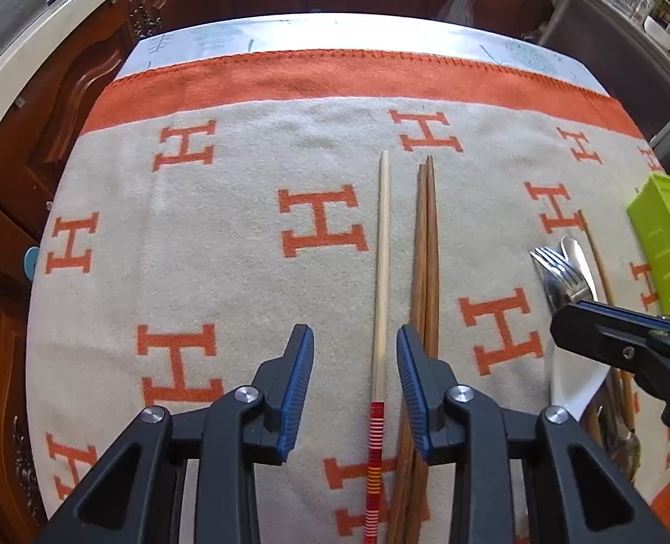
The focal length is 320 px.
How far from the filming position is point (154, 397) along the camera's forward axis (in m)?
0.138

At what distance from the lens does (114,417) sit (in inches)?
5.14

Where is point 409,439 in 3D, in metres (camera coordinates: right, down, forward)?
(0.034, 0.081, 0.136)

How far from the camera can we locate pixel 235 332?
0.505ft

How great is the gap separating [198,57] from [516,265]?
329 millimetres

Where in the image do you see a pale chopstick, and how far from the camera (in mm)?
(381, 257), 170 mm

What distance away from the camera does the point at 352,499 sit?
12.6 centimetres

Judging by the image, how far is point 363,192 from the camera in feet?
0.617

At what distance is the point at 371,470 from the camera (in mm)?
130

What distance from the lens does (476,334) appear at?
0.159 metres

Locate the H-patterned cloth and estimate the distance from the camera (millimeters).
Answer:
(239, 168), 190 millimeters

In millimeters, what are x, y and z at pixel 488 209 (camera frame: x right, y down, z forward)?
(100, -39, 190)

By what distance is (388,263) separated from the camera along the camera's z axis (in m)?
0.169

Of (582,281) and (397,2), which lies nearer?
(582,281)

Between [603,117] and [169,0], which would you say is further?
[169,0]

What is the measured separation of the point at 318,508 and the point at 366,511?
22mm

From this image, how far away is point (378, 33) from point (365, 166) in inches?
8.10

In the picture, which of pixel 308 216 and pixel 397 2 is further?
pixel 397 2

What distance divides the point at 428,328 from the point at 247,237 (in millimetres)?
108
